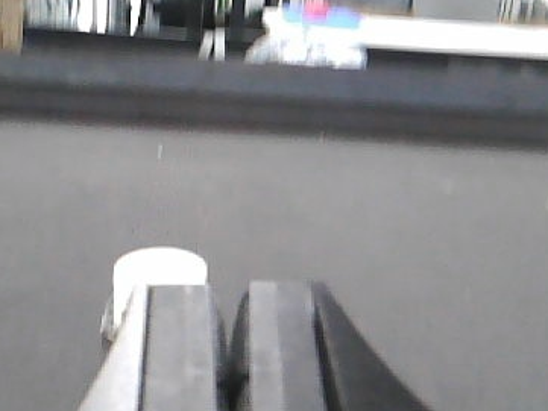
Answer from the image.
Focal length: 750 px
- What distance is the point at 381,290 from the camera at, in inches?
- 20.8 in
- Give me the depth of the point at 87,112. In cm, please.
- 87.3 cm
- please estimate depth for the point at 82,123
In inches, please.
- 32.3 in
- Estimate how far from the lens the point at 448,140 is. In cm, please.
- 89.8 cm
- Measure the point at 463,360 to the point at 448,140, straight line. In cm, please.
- 48.1 cm
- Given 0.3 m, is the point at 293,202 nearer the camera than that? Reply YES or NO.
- NO
